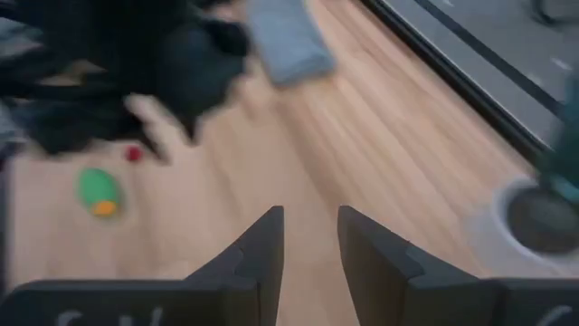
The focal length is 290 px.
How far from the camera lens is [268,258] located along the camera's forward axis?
0.066 m

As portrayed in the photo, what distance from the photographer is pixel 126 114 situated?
0.215 meters

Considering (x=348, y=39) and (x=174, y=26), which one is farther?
(x=348, y=39)

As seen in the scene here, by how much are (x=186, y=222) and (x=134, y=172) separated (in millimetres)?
133

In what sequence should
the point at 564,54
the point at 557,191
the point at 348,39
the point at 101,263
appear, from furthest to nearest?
the point at 564,54 > the point at 348,39 > the point at 101,263 > the point at 557,191

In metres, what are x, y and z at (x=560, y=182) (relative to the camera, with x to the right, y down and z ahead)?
(0.217, 0.014, 0.231)

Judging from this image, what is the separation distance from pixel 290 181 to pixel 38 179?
0.424m

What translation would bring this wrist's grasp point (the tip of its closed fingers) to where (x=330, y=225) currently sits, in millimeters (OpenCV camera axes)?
(48, 63, 284)

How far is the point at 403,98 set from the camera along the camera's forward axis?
477 millimetres

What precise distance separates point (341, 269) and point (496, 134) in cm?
30.2

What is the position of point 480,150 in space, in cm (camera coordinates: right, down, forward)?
(27.8, -2.0, 41.7)

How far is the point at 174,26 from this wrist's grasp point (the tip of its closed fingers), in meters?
0.154

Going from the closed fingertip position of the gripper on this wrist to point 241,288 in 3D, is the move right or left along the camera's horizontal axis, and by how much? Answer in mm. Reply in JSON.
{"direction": "left", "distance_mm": 17}

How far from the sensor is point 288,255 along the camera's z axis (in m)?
0.382

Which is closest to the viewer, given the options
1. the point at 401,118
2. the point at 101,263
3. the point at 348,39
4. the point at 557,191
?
the point at 557,191

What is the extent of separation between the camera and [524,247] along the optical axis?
0.288 meters

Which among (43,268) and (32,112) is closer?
(32,112)

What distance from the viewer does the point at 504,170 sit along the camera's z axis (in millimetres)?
399

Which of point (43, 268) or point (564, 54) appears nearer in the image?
point (43, 268)

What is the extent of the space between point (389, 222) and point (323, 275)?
111mm

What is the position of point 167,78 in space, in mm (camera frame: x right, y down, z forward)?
(-77, -56, 188)

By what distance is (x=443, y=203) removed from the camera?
390mm

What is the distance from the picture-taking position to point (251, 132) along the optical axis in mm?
478

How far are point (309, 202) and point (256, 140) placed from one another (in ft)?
0.442

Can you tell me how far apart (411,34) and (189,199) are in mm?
474

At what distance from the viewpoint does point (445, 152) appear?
423 millimetres

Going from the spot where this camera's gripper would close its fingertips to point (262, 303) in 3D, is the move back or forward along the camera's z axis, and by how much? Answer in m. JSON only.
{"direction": "back", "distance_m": 0.049}
